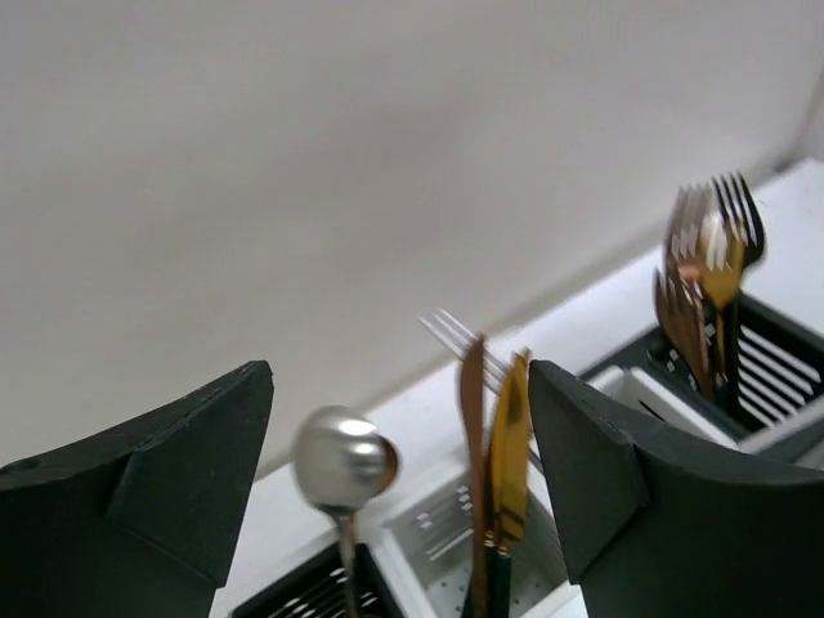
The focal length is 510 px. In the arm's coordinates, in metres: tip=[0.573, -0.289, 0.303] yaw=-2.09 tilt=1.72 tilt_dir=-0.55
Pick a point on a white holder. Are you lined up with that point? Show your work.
White holder: pixel (444, 541)
Going straight down, the gripper lands at: (468, 600)
Error right in the picture ~ -0.013 m
Error up in the picture ~ 0.039 m
Picture right, in the arm's axes = (cos(yaw), sin(yaw)) = (cos(-2.09), sin(-2.09)) = (-0.496, -0.868)
Picture up, in the arm's axes = (-sin(yaw), cos(yaw)) = (0.868, -0.496)
Move = error right * picture right + error up * picture up = -0.013 * (-0.496, -0.868) + 0.039 * (0.868, -0.496) = (0.040, -0.008) m
Target = tip + move = (0.573, -0.289) + (0.040, -0.008) = (0.613, -0.297) m
Length of the move = sqrt(0.040**2 + (-0.008)**2) = 0.041 m
Lined up (within 0.02 m)? 0.041 >= 0.02, so no
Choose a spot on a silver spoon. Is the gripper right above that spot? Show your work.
Silver spoon: pixel (341, 457)
Going straight down, the gripper lands at: (468, 600)
Error right in the picture ~ -0.045 m
Error up in the picture ~ 0.028 m
Picture right, in the arm's axes = (cos(yaw), sin(yaw)) = (cos(-2.09), sin(-2.09)) = (-0.496, -0.868)
Picture up, in the arm's axes = (-sin(yaw), cos(yaw)) = (0.868, -0.496)
Move = error right * picture right + error up * picture up = -0.045 * (-0.496, -0.868) + 0.028 * (0.868, -0.496) = (0.047, 0.025) m
Target = tip + move = (0.573, -0.289) + (0.047, 0.025) = (0.620, -0.264) m
Length of the move = sqrt(0.047**2 + 0.025**2) = 0.053 m
Lined up (within 0.02 m)? 0.053 >= 0.02, so no
